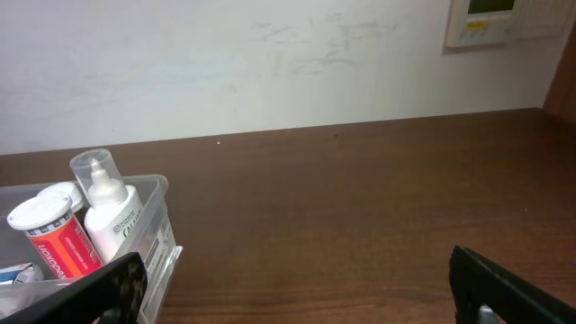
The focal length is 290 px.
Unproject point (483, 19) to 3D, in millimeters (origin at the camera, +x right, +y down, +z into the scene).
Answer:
(358, -256, 521)

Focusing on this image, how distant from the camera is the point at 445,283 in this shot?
0.09 m

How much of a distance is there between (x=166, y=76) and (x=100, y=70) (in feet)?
0.41

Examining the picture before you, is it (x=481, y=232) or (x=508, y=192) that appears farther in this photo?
(x=508, y=192)

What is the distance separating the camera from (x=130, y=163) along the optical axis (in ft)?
1.77

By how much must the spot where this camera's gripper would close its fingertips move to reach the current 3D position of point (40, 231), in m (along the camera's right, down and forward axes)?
(-0.163, 0.012, 0.098)

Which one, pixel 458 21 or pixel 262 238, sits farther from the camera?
pixel 458 21

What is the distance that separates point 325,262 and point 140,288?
0.25m

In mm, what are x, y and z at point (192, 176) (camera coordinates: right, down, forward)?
(-154, 26, 482)

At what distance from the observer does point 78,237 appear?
0.693ft

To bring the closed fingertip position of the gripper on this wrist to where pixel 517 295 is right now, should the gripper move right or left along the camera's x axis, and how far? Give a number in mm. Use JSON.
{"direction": "right", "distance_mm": 51}

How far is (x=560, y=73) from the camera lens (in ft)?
1.90

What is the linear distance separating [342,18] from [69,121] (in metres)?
0.58

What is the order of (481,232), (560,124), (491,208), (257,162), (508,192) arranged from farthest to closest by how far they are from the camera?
1. (560,124)
2. (257,162)
3. (508,192)
4. (491,208)
5. (481,232)

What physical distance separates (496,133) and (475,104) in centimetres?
10.7

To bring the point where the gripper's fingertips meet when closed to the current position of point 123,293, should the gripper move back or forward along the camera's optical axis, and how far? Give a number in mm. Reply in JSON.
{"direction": "back", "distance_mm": 18}

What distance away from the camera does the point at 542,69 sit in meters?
0.58

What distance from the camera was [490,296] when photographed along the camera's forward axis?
0.07 meters

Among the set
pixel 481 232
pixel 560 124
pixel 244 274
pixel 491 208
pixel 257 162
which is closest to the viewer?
pixel 244 274

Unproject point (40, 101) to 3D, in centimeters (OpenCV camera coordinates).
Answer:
(-49.1, -12.0, 57.9)

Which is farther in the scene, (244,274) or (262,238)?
(262,238)

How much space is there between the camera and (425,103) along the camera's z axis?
2.002 ft

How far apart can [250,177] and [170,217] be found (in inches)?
5.26

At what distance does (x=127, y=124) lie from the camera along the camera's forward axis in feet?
2.00

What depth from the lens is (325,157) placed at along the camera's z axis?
0.50 m

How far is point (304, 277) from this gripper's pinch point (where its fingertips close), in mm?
216

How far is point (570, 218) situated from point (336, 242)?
0.27m
